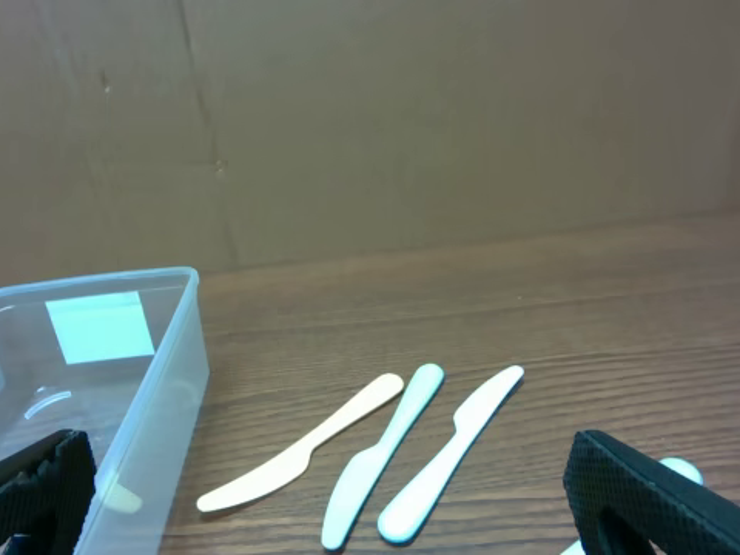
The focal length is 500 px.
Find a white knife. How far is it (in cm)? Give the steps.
Location: (281, 470)
Edge pixels: (213, 511), (401, 384)
Apparent size = sqrt((401 - 213)^2 + (511 - 384)^2) = 227 px
Actual size: about 16.4 cm
Distance from the camera = focal length * actual size / apparent size = 500 * 16.4 / 227 = 36.1 cm
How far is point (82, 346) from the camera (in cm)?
43.8
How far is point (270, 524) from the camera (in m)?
0.298
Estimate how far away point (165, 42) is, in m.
0.525
